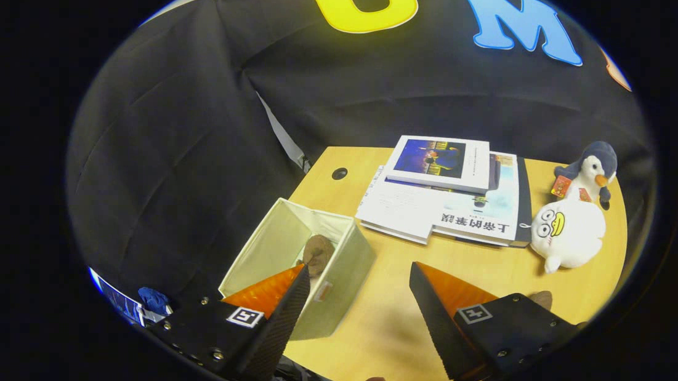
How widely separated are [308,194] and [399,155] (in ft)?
1.124

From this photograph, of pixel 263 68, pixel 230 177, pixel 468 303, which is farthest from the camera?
pixel 230 177

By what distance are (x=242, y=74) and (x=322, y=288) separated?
98.8 centimetres

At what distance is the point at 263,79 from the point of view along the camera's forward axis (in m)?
0.710

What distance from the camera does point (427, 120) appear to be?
557 millimetres

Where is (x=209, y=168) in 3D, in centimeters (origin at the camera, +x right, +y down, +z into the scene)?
(-57.2, -10.4, 74.8)

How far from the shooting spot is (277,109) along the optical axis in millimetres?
843

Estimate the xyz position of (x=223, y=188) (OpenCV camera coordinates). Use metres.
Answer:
(-0.532, -0.008, 0.825)

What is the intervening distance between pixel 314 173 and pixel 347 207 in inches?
10.32

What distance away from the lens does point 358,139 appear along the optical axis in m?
0.769

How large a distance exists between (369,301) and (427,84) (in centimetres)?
64.3

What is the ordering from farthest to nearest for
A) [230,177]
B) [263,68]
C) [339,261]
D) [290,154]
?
[290,154] → [230,177] → [263,68] → [339,261]

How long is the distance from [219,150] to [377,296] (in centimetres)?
85.5

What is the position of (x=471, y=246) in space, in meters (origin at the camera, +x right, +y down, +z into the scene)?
(0.271, 0.137, 0.340)

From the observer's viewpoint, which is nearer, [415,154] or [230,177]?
[415,154]

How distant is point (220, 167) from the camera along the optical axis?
2.591 feet

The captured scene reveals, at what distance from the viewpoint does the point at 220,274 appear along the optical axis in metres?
0.835

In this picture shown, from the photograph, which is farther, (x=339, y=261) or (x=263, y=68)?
(x=263, y=68)

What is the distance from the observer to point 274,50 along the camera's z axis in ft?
1.846

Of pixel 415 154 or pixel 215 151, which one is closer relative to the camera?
pixel 415 154

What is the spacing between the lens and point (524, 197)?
305 millimetres

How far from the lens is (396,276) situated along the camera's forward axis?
37.1cm

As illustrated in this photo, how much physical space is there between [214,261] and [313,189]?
27.17 inches
